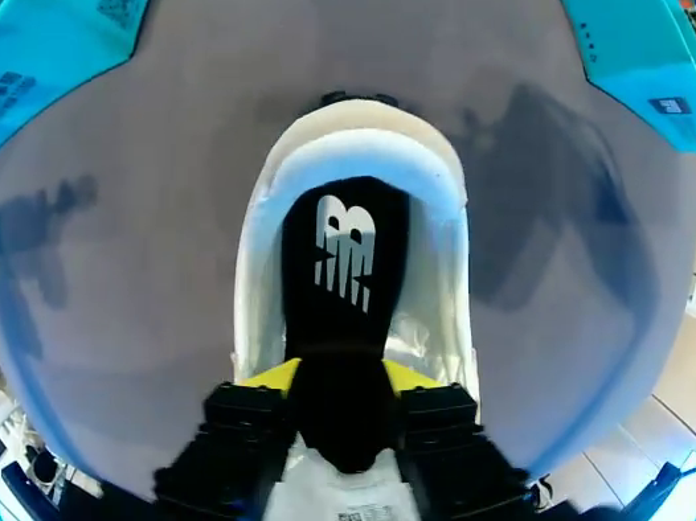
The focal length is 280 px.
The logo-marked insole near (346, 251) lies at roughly 13.2 cm from the camera.
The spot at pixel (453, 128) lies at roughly 16.1 cm from the camera.
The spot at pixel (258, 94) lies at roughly 14.6 cm from the camera.
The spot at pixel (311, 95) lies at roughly 14.9 cm from the camera.
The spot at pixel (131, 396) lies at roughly 19.5 cm from the camera.
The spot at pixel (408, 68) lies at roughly 14.8 cm from the camera.
